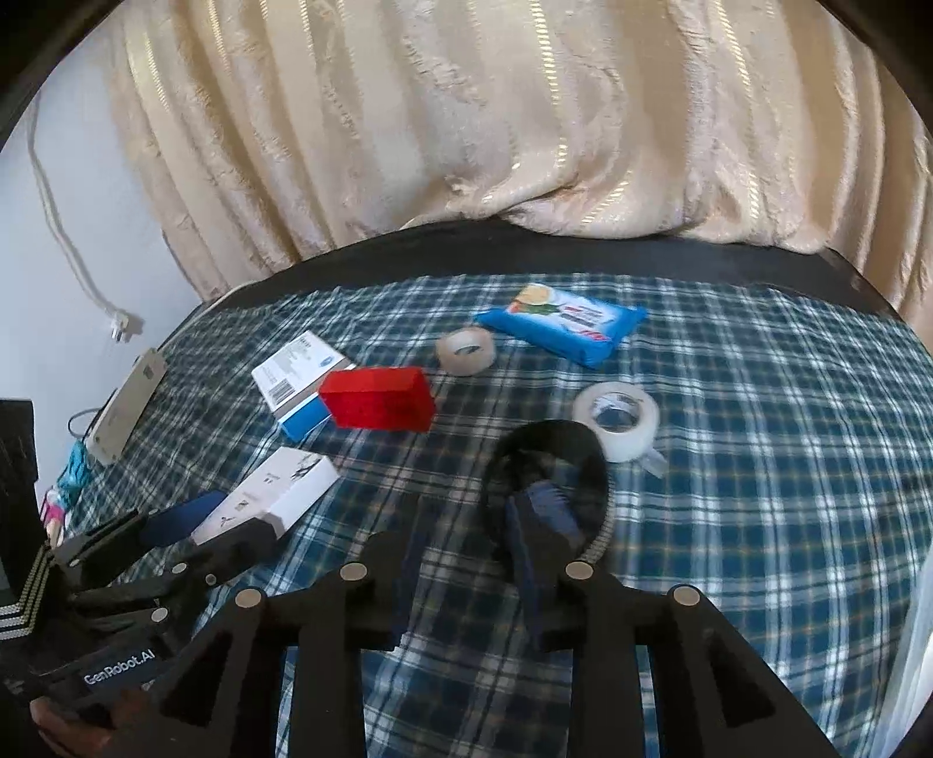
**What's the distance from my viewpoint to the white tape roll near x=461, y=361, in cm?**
22.3

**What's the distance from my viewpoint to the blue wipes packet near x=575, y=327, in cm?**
20.4

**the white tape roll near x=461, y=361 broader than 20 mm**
yes

